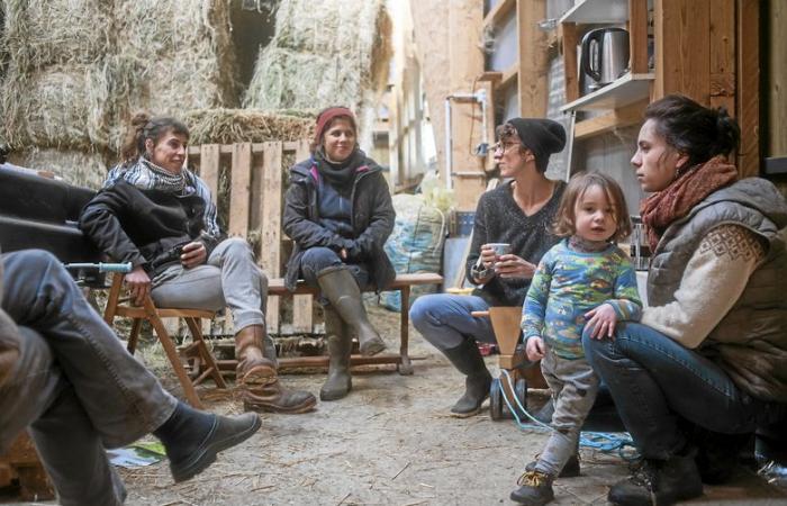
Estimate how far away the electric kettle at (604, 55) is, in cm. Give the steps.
Edges: (604, 27), (604, 86)
Real size ≈ 29.5 cm
Apparent size = 86 - 27 = 59 px
Focal length ≈ 690 px
Distance from the camera = focal length × real size / apparent size = 690 × 29.5 / 59 = 345.0 cm
